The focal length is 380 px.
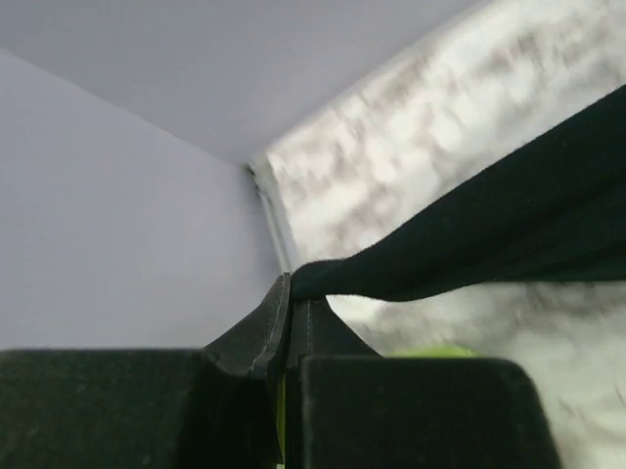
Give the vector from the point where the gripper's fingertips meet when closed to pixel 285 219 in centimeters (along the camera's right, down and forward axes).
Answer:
(-4.3, -5.1, 48.0)

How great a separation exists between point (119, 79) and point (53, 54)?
0.230ft

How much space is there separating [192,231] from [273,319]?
0.453m

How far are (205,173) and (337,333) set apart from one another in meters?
0.567

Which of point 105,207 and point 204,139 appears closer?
point 105,207

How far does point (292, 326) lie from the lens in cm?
9.5

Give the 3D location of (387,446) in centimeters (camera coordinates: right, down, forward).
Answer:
(0.6, 1.6, 3.0)

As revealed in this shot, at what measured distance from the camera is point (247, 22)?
45.0 cm

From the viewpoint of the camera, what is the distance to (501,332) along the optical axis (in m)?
0.442

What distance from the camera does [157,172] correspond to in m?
0.513

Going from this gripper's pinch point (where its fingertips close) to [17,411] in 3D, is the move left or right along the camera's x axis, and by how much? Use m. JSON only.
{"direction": "left", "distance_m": 0.018}

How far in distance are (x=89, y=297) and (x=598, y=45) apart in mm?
624

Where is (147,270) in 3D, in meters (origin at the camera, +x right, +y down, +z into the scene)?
(-0.188, 0.035, 0.425)

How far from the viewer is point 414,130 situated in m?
0.545

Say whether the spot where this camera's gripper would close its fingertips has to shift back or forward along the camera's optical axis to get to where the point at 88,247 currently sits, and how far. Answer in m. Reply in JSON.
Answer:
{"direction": "forward", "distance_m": 0.225}

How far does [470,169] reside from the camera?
0.495m

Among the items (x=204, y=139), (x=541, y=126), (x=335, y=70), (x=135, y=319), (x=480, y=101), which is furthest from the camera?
(x=204, y=139)

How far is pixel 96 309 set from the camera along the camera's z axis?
353mm

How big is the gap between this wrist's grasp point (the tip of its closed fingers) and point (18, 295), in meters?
0.278

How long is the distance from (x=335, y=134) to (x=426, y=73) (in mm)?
159

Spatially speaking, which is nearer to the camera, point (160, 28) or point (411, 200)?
point (160, 28)

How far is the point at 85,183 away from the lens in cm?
40.5

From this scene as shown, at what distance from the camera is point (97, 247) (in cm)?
38.3

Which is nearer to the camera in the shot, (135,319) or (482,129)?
(135,319)

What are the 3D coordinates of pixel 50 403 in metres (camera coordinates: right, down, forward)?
(-0.022, 0.014, 0.031)

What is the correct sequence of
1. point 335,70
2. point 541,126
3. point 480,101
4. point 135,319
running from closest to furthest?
point 135,319 < point 541,126 < point 480,101 < point 335,70

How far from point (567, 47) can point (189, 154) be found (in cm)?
53.3
